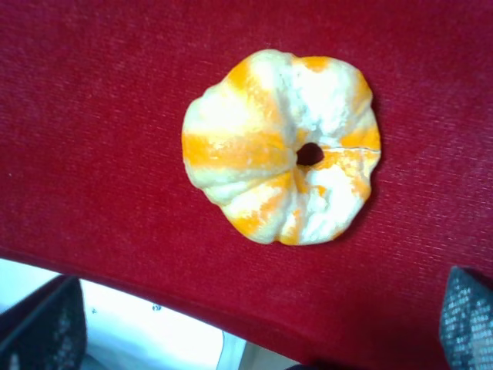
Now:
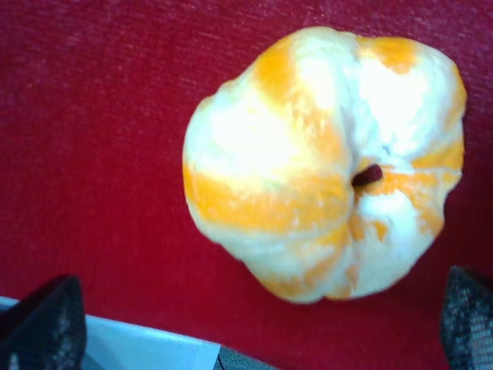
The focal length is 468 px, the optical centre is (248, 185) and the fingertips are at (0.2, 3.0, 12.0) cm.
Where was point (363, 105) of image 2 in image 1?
[294, 91]
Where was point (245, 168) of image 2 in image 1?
[217, 126]
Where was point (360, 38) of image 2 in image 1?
[297, 56]
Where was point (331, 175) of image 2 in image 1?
[273, 131]
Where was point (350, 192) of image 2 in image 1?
[291, 151]
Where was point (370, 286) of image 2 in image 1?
[315, 233]
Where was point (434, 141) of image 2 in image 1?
[348, 121]
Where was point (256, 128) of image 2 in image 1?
[225, 103]
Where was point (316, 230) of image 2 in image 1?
[265, 171]
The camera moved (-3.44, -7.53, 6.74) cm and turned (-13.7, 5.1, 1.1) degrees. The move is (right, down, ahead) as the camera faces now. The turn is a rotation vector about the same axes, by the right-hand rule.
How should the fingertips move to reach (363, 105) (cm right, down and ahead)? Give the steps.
In image 1: (294, 91)
Lens distortion: small
Without the rotation = (294, 91) rotated by (13.7, -5.1, -1.1) degrees = (251, -34)
Shift in y = -34 − 105 = -139 px
Pixels from centre = -34 − 185 = -219 px
Depth = (focal length × move down − pixels from centre × move ahead) ÷ shift = (468 × (-7.53) − (-219) × 6.74) ÷ (-139) = (-3524.04 − (-1476.06)) ÷ (-139) = -2047.98 ÷ (-139) = 14.7 cm
Right of the camera = (x − centre x) × depth ÷ focal length = (363 − 248) × 14.7 ÷ 468 = 3.6 cm
Down from the camera = (y − centre y) × depth ÷ focal length = (105 − 185) × 14.7 ÷ 468 = -2.5 cm
Offset = (right, down, depth) − fingertips = (3.6, -2.5, 14.7) − (0.2, 3.0, 12.0) = (3.4, -5.5, 2.7) cm
Between the fingers? no
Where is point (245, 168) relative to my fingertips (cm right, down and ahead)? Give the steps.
In image 1: (217, 126)
Lens distortion: small
Without the rotation = (217, 126) rotated by (13.7, -5.1, -1.1) degrees = (169, 6)
Shift in y = 6 − 168 = -162 px
Pixels from centre = 6 − 185 = -179 px
Depth = (focal length × move down − pixels from centre × move ahead) ÷ shift = (468 × (-7.53) − (-179) × 6.74) ÷ (-162) = (-3524.04 − (-1206.46)) ÷ (-162) = -2317.58 ÷ (-162) = 14.3 cm
Right of the camera = (x − centre x) × depth ÷ focal length = (245 − 248) × 14.3 ÷ 468 = -0.1 cm
Down from the camera = (y − centre y) × depth ÷ focal length = (168 − 185) × 14.3 ÷ 468 = -0.5 cm
Offset = (right, down, depth) − fingertips = (-0.1, -0.5, 14.3) − (0.2, 3.0, 12.0) = (-0.3, -3.5, 2.3) cm
Between the fingers? no
